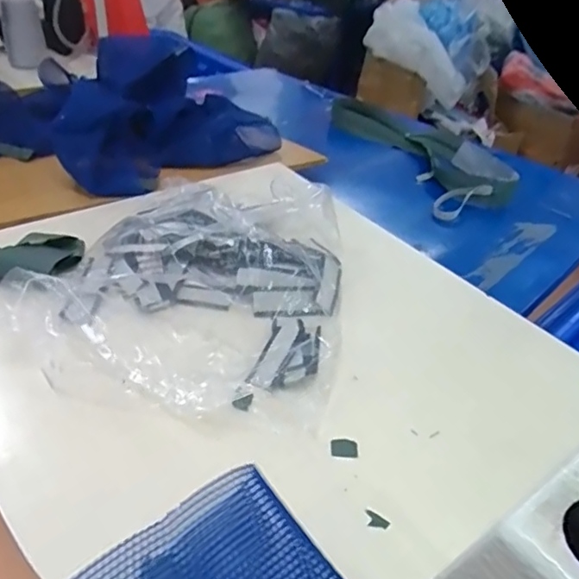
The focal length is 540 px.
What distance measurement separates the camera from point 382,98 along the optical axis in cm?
216.4

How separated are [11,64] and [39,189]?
445 millimetres

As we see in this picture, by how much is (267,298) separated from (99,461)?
18.6cm

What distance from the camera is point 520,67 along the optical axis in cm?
202.6

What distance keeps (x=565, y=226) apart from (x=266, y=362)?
608 mm

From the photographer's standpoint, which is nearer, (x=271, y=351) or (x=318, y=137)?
(x=271, y=351)

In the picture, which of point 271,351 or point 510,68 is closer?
point 271,351

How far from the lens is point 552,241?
756 millimetres

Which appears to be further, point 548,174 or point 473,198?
point 548,174

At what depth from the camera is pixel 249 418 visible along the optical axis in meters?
0.385

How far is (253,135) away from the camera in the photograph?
764 millimetres

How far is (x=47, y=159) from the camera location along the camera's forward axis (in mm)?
700

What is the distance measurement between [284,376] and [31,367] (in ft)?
0.611

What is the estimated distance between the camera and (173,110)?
750 mm

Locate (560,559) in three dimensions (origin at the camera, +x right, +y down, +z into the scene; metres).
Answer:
(0.046, 0.045, 0.091)

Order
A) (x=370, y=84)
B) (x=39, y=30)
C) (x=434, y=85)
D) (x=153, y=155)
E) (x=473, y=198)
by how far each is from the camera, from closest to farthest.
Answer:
(x=153, y=155) < (x=473, y=198) < (x=39, y=30) < (x=434, y=85) < (x=370, y=84)

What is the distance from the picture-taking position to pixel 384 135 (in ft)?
3.349

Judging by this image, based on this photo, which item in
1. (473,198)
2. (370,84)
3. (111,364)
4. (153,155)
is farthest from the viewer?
(370,84)

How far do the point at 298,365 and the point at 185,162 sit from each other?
42.6 cm

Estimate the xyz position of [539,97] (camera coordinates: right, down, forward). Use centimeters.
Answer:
(93.1, -71.6, 202.3)

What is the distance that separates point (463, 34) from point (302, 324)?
2018 mm

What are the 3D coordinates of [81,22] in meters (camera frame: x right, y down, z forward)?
(-0.392, -0.502, 1.023)

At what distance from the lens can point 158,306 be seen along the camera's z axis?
0.459m
